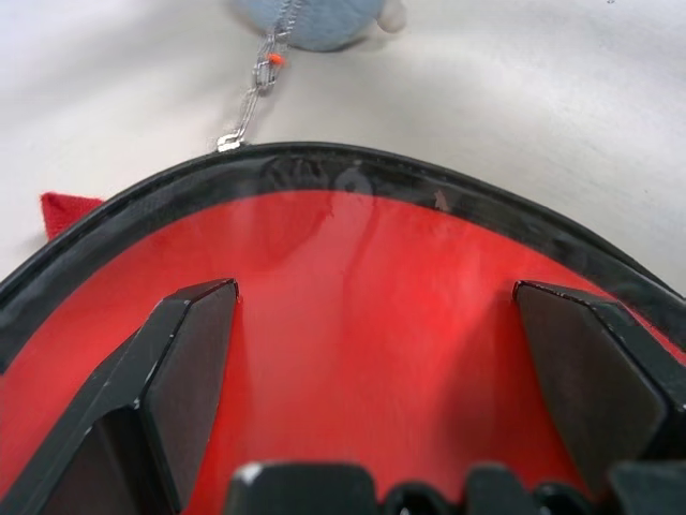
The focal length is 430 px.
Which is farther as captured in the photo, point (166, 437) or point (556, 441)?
point (556, 441)

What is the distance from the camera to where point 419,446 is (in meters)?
0.089

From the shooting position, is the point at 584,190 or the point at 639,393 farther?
the point at 584,190

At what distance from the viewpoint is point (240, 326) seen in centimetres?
10.3

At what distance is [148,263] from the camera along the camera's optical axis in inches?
4.29

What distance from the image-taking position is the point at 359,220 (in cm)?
12.1

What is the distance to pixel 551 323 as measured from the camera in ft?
0.295

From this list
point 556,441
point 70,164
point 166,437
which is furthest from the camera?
point 70,164

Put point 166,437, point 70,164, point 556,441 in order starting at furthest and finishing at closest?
point 70,164 > point 556,441 > point 166,437

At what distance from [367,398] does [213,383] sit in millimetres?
33

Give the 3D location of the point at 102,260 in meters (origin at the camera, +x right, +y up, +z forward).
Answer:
(-0.062, 0.000, 0.107)

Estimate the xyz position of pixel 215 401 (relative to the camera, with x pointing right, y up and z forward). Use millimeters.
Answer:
(-27, -30, 88)

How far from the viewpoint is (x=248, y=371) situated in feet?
0.317

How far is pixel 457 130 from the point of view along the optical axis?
159 mm

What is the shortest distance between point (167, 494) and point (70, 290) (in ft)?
0.202

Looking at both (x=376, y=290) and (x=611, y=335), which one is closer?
(x=611, y=335)

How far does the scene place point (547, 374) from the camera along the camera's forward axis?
91 millimetres

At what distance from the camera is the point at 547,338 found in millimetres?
91

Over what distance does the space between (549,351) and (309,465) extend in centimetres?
6.0

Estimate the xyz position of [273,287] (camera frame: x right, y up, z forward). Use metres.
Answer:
(-0.018, -0.007, 0.109)

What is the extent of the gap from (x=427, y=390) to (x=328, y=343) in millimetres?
25

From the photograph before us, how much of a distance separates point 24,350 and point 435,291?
97 millimetres

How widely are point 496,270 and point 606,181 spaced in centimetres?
6.8
